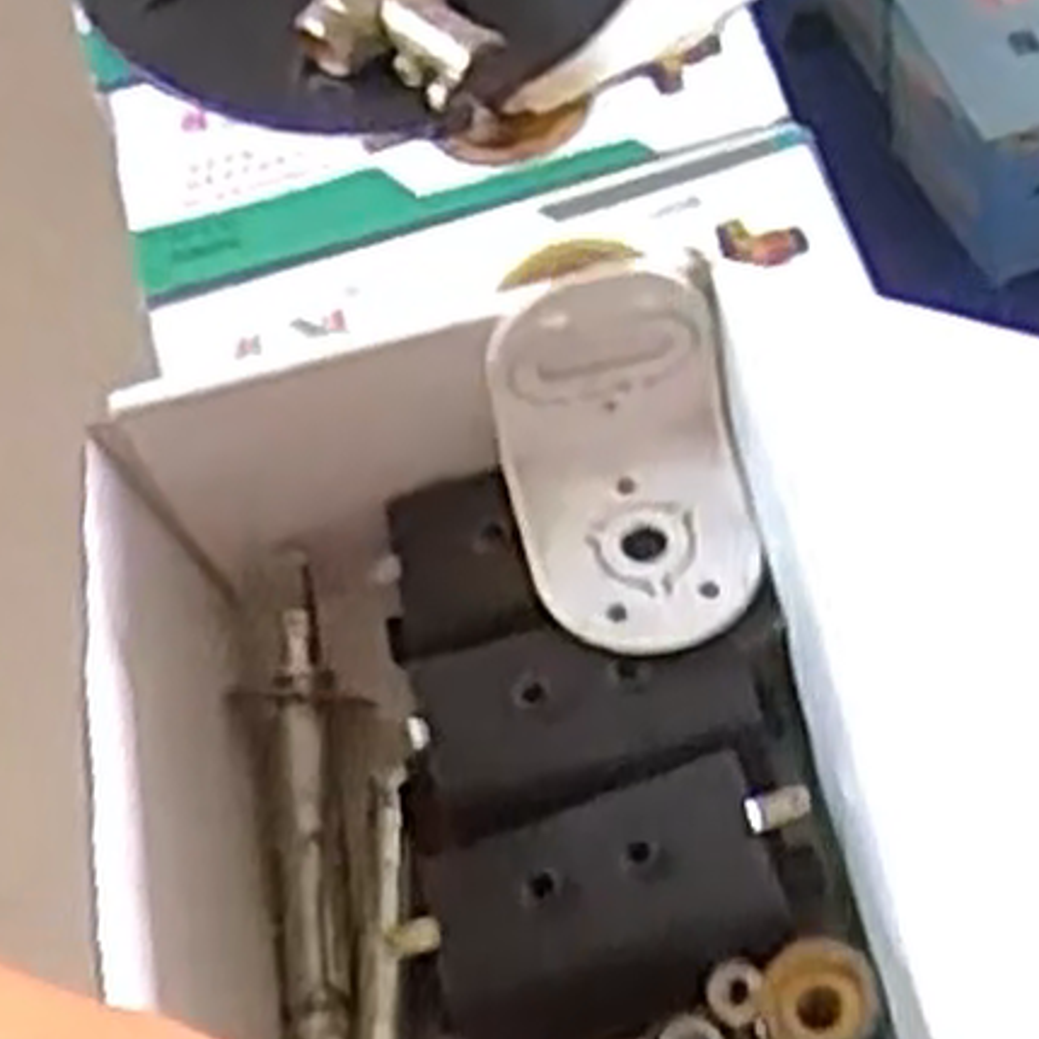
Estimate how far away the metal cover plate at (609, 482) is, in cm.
38.9
